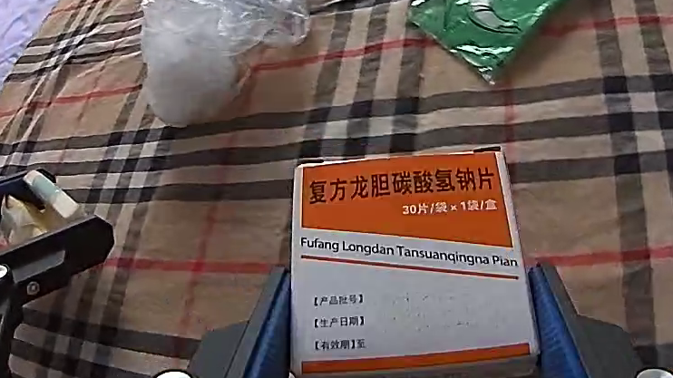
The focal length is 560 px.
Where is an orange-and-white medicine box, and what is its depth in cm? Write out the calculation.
Location: (410, 266)
Endpoints: (291, 276), (522, 260)
Apparent size = √((522 − 291)² + (276 − 260)²) = 232 px
Actual size ≈ 4.8 cm
Distance = focal length × actual size / apparent size = 560 × 4.8 / 232 = 11.6 cm
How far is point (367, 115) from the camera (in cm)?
19.1
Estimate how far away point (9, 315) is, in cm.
12.4
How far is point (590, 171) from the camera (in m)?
0.16
